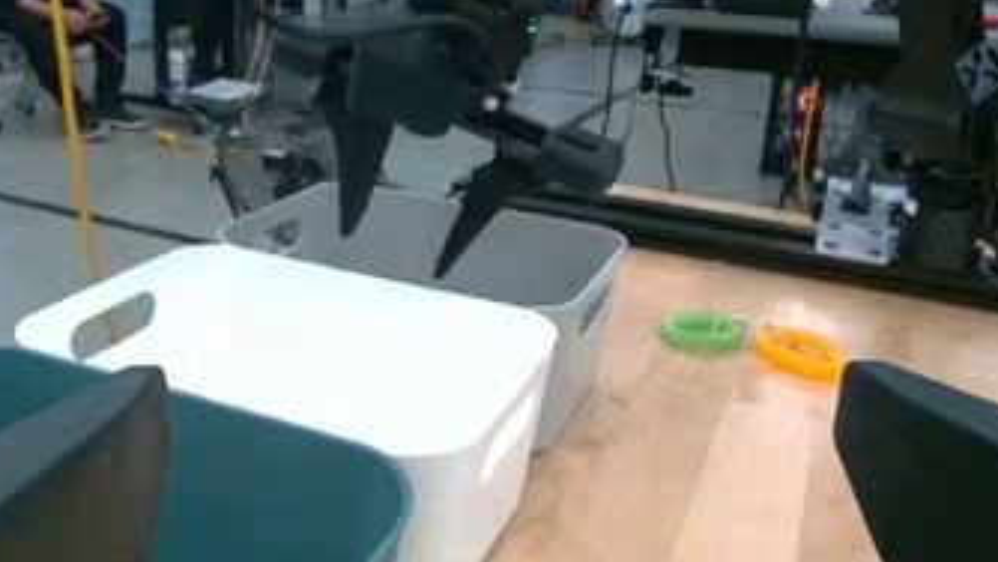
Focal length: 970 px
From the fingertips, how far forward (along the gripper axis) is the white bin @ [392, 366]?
0.305 metres
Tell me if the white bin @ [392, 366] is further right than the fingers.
no
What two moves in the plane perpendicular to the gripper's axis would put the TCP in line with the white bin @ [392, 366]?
0.017 metres to the left / 0.158 metres down
